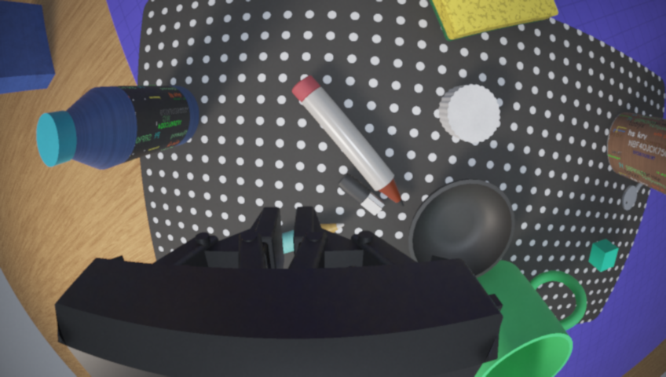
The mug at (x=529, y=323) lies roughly 180 millimeters from the fingertips.
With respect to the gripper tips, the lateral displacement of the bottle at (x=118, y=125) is 106 millimeters to the left.
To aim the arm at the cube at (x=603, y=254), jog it 310 millimeters to the right and 84 millimeters down.
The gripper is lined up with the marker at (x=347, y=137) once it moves 34 millimeters to the right and 16 millimeters up.
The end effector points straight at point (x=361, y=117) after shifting 47 millimeters to the right and 29 millimeters up.
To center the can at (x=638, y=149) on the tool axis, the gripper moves 286 millimeters to the right and 35 millimeters up.
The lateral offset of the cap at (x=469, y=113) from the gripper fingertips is 118 millimeters to the right.
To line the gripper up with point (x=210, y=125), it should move 79 millimeters to the left and 24 millimeters up.
